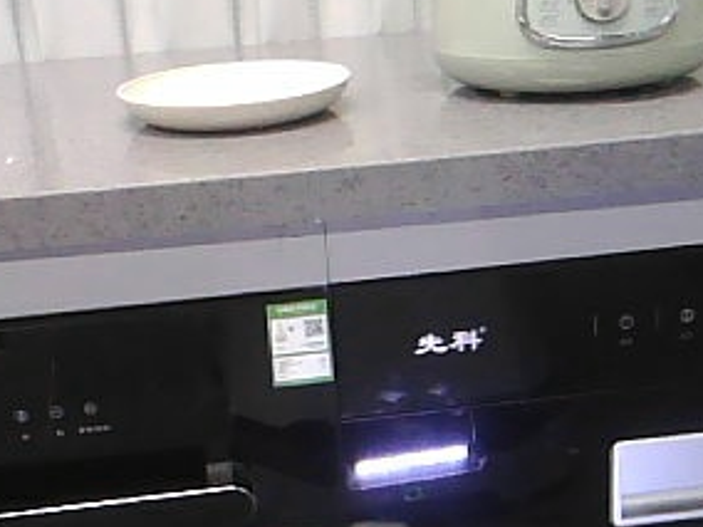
**Verify: the surface at (x=142, y=270) has smaller depth from the camera than the surface at (x=491, y=102).**
Yes.

**Guess how far the surface at (x=323, y=520) is from the lens. A rough figure will do. Spell it out.**
Ninety-five centimetres.

**What's the distance from my viewpoint to the surface at (x=50, y=518)? A rough figure will do. Spell it out.**
Eighty-nine centimetres.

**What's the distance from my viewpoint to the surface at (x=63, y=463)? A rough figure will do. Spell it out.**
Ninety centimetres.

**What depth does the camera see the surface at (x=253, y=189) at? A rough figure will do. Spell it out.**
Eighty-five centimetres.

**Estimate the true distance between the surface at (x=491, y=102) and the surface at (x=63, y=463). A rough figure will do. Spell it out.**
Forty-four centimetres.

**Find the distance between the surface at (x=637, y=379) and the camera. A rough figure will do. Spell it out.**
Ninety-four centimetres.

**Say how far the surface at (x=50, y=518) is from the surface at (x=323, y=520). A rough figure will do. Spell it out.**
Twenty centimetres.

